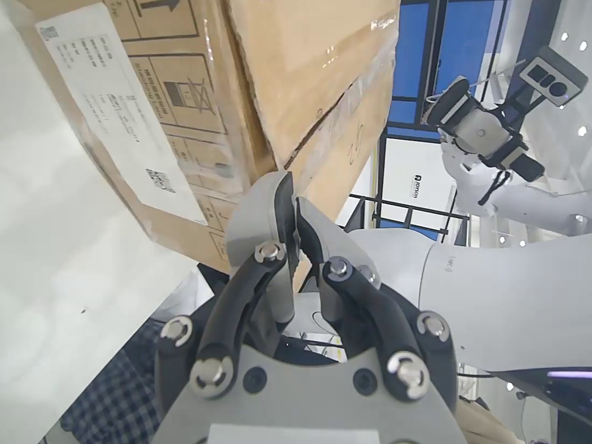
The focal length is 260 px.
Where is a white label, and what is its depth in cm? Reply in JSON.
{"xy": [85, 47], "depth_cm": 11.5}
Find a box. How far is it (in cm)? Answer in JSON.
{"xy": [200, 47], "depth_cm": 8.9}
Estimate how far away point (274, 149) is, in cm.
12.0
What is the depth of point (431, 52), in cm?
88.6
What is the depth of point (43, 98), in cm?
15.6
